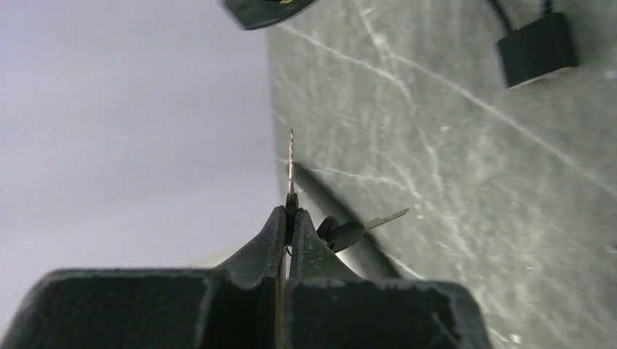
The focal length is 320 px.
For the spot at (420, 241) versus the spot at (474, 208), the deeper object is the spot at (420, 241).
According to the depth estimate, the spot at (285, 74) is 19.1 in from the camera.
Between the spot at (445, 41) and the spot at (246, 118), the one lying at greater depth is the spot at (246, 118).
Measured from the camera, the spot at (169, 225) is 21.8 in away.
